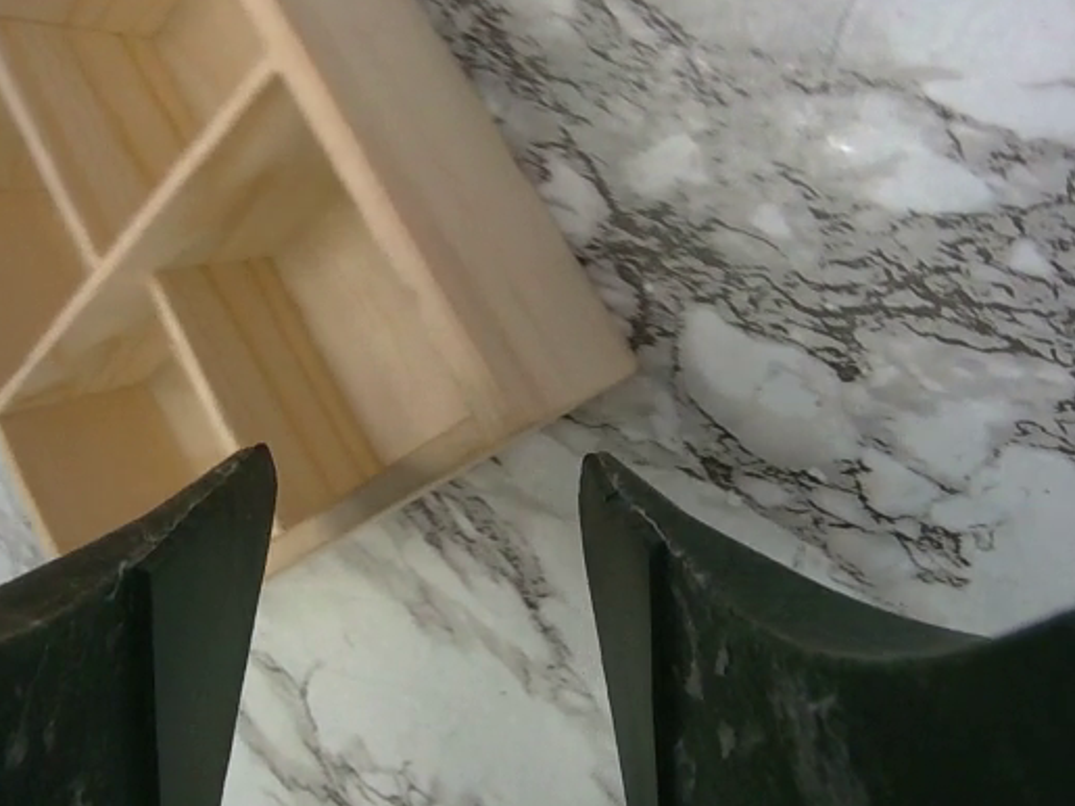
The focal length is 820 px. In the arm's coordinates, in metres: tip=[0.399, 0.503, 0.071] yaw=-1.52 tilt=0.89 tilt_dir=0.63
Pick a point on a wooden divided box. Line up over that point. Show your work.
Wooden divided box: pixel (213, 209)
Going straight down, the gripper lands at: (423, 470)
Gap right in the picture ≈ -0.064 m
Gap up in the picture ≈ 0.049 m
Picture right, in the arm's axes = (cos(yaw), sin(yaw)) = (cos(-1.52), sin(-1.52)) = (0.051, -0.999)
Picture up, in the arm's axes = (-sin(yaw), cos(yaw)) = (0.999, 0.051)
Move = gap right × picture right + gap up × picture up = -0.064 × (0.051, -0.999) + 0.049 × (0.999, 0.051) = (0.046, 0.066) m
Goal = tip + move = (0.399, 0.503) + (0.046, 0.066) = (0.445, 0.569) m
Distance to move = √(0.046² + 0.066²) = 0.080 m
Lined up already (within 0.02 m)? 0.080 ≥ 0.02, so no
